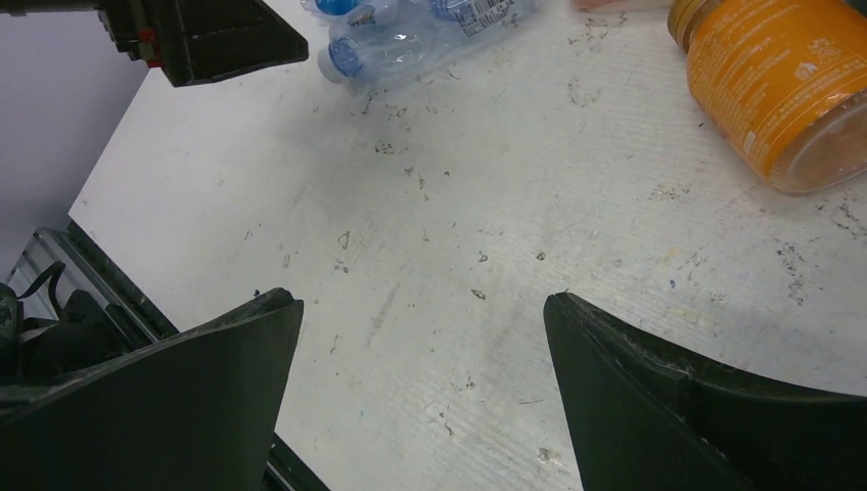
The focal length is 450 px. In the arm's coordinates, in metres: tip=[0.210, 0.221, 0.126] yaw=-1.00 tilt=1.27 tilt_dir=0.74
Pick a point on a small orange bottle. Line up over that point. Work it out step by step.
Small orange bottle: pixel (787, 83)
Going straight down, the gripper lands at: (530, 343)
Offset right in the picture ≈ 0.131 m
Offset up in the picture ≈ 0.087 m
Picture right, in the arm's axes = (cos(yaw), sin(yaw)) = (cos(-1.00), sin(-1.00)) = (0.540, -0.841)
Picture up, in the arm's axes = (-sin(yaw), cos(yaw)) = (0.841, 0.540)
Move = offset right · picture right + offset up · picture up = 0.131 · (0.540, -0.841) + 0.087 · (0.841, 0.540) = (0.144, -0.063) m
New position = tip + move = (0.210, 0.221) + (0.144, -0.063) = (0.354, 0.158) m
Distance to move = √(0.144² + (-0.063)²) = 0.157 m
Lined up before the move (within 0.02 m)? 0.157 ≥ 0.02, so no
